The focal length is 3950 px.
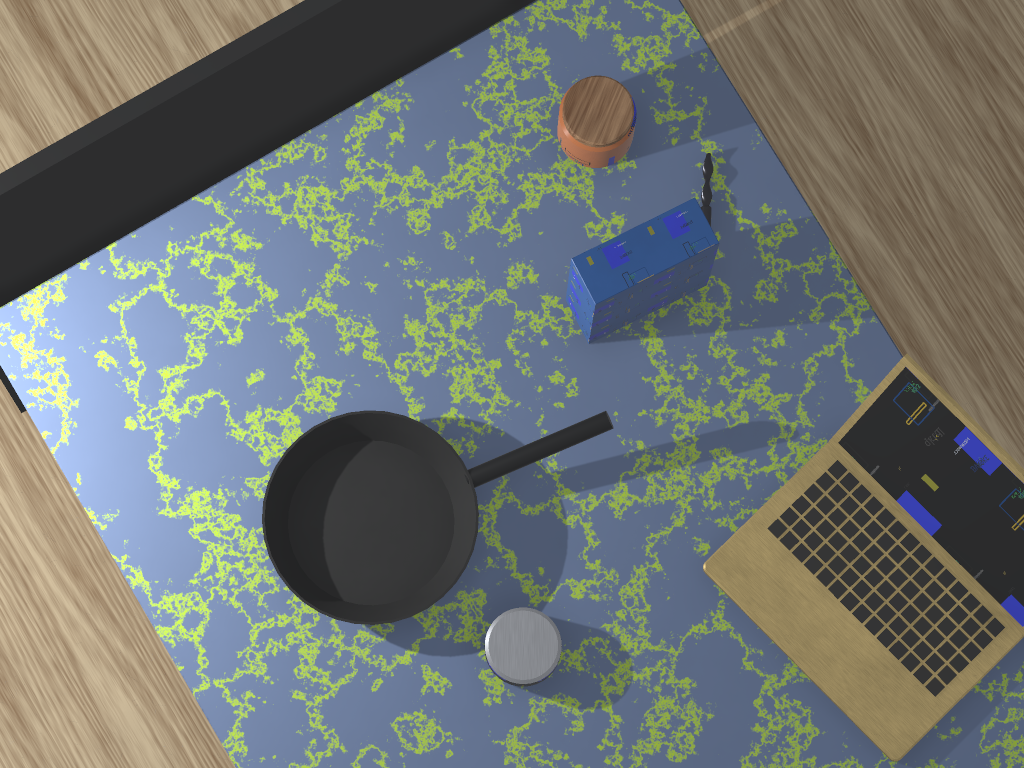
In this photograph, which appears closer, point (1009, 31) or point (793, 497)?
point (793, 497)

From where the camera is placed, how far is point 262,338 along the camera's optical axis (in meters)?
4.450

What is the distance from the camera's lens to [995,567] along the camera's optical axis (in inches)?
171.61

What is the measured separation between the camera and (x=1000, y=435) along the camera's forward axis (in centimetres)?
506.3

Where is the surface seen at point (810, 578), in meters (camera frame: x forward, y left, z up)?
(4.397, -0.332, -0.216)

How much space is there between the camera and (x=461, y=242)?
447.3 cm

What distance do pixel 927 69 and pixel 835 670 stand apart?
1076 mm

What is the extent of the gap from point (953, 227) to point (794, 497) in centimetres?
81.4

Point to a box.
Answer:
(641, 270)

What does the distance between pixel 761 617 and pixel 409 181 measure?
2.084ft

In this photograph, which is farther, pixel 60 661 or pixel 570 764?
pixel 60 661

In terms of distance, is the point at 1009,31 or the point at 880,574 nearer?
the point at 880,574

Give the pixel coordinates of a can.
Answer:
(523, 647)

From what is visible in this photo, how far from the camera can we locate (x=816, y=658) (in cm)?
438.0

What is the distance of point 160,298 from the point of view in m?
4.457

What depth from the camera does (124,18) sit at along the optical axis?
202.67 inches

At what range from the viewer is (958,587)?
173.07 inches

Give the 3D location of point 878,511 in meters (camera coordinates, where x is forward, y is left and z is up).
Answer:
(4.411, -0.409, -0.142)

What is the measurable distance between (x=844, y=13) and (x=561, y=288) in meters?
0.878
